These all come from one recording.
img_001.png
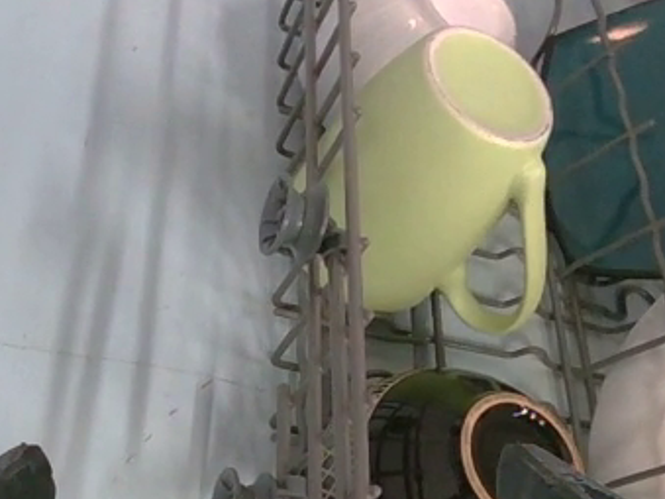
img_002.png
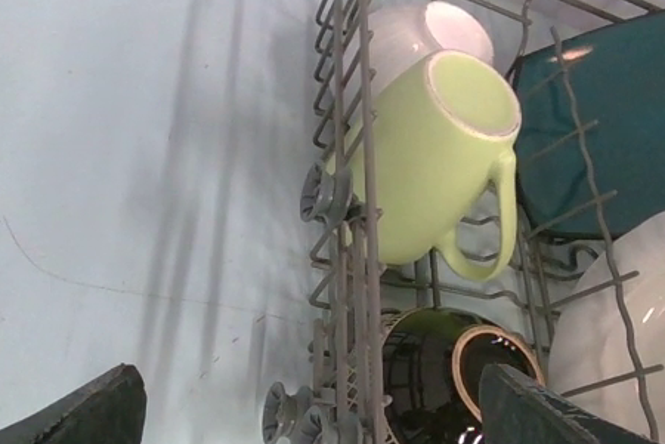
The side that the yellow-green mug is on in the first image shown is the right.
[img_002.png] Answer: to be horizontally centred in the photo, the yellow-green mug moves left.
